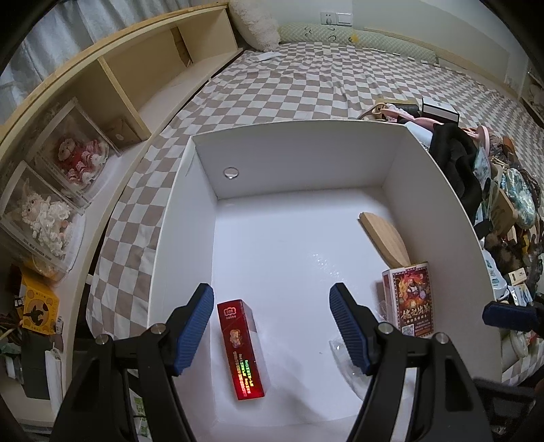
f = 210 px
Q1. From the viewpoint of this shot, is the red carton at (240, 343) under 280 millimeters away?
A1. Yes

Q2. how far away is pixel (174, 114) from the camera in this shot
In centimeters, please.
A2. I'd estimate 44.1 centimeters.

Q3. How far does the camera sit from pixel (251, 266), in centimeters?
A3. It's about 24.2 centimeters away.

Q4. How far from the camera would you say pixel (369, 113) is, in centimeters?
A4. It's 32.7 centimeters away.

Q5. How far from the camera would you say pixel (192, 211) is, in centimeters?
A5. I'd estimate 20.0 centimeters.

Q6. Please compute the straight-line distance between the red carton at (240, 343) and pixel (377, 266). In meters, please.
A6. My estimate is 0.177 meters.

